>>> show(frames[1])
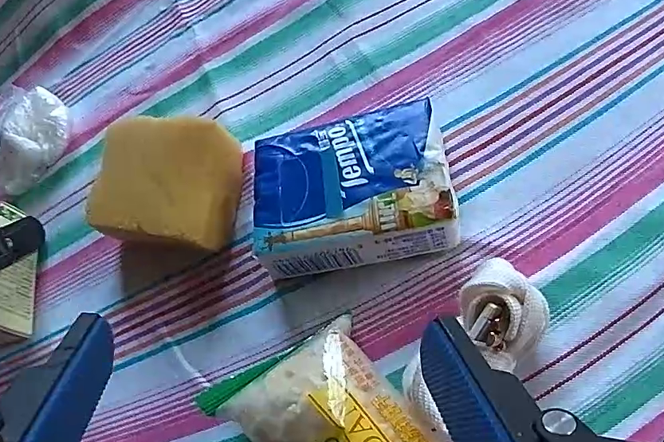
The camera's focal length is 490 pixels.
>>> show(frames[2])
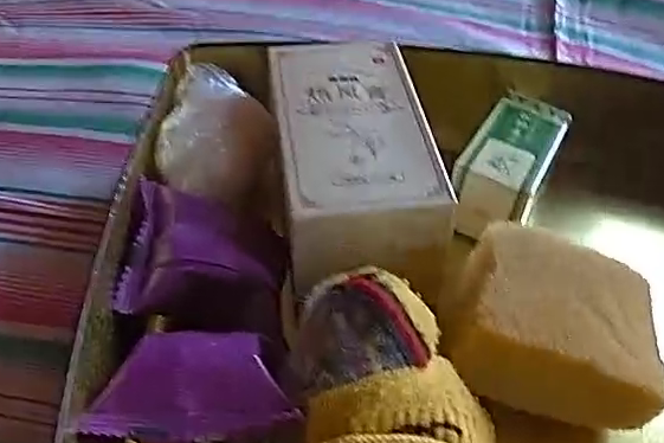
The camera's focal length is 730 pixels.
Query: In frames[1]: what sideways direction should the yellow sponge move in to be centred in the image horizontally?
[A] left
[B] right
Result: B
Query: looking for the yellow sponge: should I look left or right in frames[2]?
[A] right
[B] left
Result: A
